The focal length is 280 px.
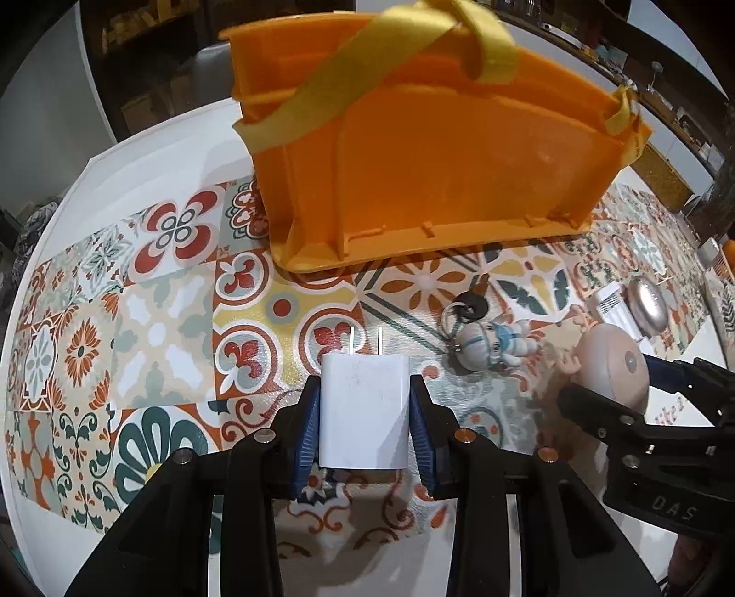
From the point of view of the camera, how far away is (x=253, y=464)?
0.205 feet

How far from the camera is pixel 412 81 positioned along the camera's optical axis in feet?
0.26

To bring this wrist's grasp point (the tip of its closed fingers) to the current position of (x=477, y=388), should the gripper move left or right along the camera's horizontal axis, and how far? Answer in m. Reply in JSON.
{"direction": "right", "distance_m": 0.065}

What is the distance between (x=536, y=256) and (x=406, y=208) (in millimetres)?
125

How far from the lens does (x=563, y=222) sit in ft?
0.66

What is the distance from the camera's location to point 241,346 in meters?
0.15

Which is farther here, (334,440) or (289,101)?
(334,440)

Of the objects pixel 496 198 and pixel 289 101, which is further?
pixel 496 198

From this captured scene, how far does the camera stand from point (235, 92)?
0.07 metres

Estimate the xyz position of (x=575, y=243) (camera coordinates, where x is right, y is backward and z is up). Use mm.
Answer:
(208, -215, 68)

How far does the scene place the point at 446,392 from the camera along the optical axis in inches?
5.82

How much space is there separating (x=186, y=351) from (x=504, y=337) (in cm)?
18.5

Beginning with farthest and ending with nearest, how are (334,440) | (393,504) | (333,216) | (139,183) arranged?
(139,183) → (333,216) → (393,504) → (334,440)

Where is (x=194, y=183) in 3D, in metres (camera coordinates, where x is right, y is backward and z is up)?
(-0.174, -0.228, 0.132)

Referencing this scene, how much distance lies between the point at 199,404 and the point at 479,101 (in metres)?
0.21

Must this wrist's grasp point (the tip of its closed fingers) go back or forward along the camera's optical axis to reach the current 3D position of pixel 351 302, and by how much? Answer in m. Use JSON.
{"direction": "forward", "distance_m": 0.041}

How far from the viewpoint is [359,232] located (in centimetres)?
17.0

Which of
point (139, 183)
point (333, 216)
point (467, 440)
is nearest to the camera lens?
point (467, 440)

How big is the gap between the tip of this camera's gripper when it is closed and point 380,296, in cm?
6.3

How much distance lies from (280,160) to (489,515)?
0.529ft

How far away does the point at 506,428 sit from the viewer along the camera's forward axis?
0.14 m

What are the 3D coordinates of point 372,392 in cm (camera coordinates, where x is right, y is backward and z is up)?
(0.3, -10.5, -3.1)

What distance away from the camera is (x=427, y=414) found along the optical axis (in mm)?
89

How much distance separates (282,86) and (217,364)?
0.475 ft

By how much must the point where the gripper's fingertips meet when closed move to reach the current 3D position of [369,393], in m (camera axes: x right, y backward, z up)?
(0.002, 0.026, 0.004)

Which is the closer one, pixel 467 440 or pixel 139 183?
pixel 467 440
